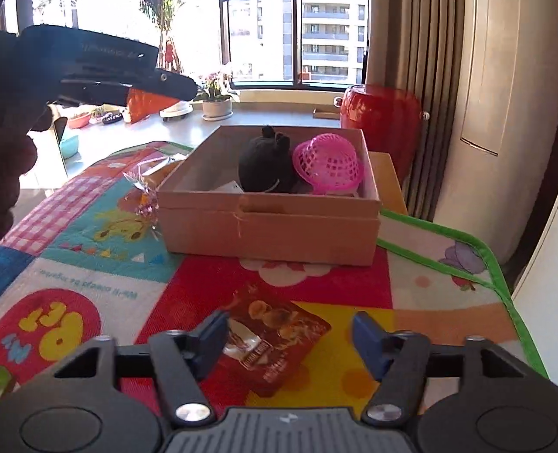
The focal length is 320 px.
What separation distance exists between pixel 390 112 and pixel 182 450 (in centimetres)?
97.6

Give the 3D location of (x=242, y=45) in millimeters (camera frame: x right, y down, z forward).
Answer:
(-353, -1680, 2688)

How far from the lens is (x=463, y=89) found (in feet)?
2.628

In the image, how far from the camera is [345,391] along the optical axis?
0.190m

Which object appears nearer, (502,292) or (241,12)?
(502,292)

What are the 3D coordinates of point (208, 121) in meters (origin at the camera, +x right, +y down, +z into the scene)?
(-0.595, -0.885, 2.611)

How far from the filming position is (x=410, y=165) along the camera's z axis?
100.5 cm

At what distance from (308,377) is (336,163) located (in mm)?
231

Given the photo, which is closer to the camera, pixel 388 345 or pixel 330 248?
pixel 388 345

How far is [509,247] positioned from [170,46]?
2870mm

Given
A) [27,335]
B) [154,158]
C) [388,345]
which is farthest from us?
[154,158]

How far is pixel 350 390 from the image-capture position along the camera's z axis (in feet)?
0.627

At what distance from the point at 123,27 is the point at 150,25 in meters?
0.450

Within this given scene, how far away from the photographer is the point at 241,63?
2.794 m

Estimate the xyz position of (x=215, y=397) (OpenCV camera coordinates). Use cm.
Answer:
(-4.3, 11.1, 18.9)

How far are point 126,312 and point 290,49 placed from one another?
289.6 cm

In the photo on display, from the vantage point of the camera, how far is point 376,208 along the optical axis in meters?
0.259

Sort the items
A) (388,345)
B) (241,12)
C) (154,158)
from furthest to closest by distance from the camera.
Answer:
(241,12), (154,158), (388,345)

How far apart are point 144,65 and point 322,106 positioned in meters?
2.731

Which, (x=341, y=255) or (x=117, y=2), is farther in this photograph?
(x=117, y=2)

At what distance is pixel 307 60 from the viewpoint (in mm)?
2641

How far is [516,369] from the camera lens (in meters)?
0.061

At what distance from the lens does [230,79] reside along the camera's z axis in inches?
106.32
